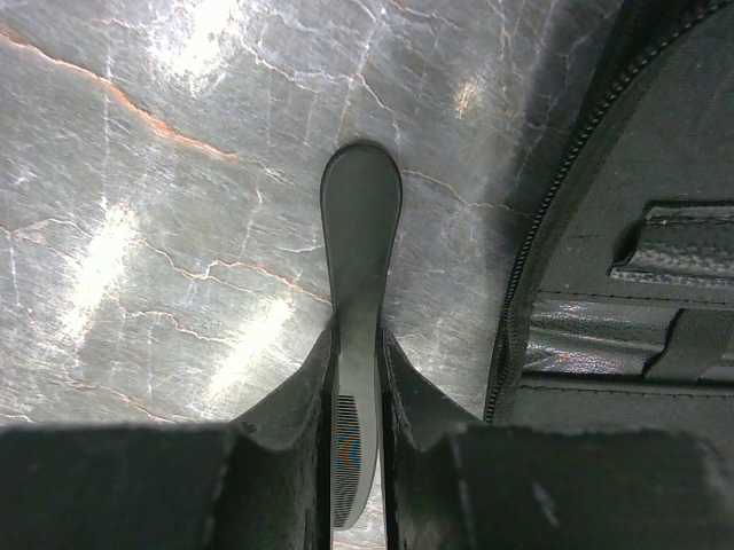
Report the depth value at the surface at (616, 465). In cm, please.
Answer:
3.2
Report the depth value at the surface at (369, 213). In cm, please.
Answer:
12.0
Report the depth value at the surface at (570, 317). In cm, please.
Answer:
13.3
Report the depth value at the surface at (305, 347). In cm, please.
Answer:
15.5
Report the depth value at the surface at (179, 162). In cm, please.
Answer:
11.5
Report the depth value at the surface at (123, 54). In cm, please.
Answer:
10.0
